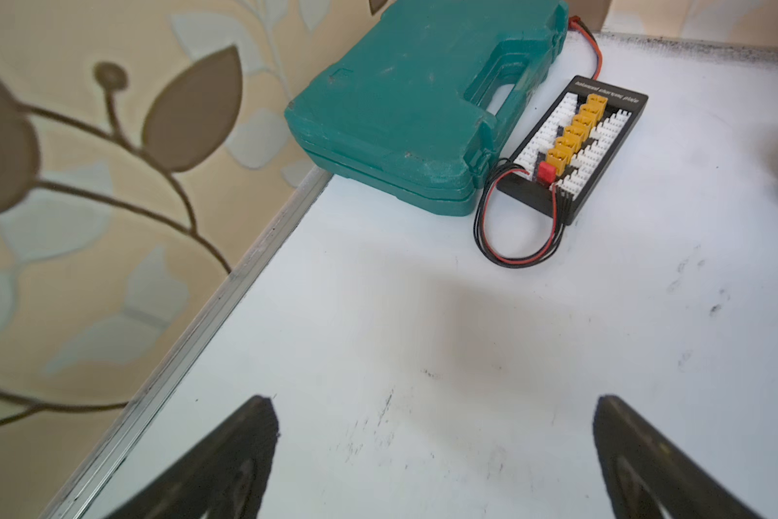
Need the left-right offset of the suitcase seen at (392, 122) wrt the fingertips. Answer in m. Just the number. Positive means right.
-0.033
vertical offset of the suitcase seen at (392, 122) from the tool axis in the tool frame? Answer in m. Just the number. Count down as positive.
-0.040
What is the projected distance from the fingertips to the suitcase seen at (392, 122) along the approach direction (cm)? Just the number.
20.5
